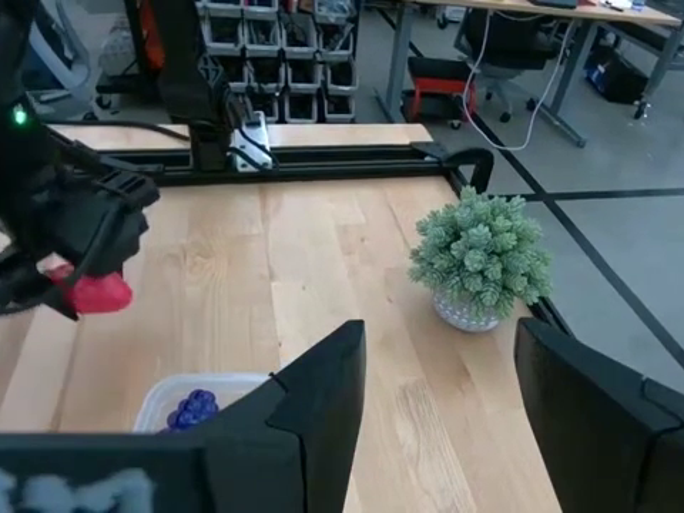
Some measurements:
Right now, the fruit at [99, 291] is 14.5 inches from the gripper tips.
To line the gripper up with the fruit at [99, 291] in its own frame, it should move 10.0 inches to the left and 4.0 inches down.
